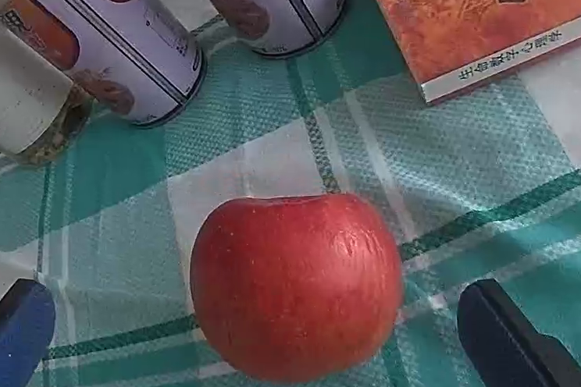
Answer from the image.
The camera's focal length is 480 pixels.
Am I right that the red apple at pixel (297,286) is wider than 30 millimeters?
yes
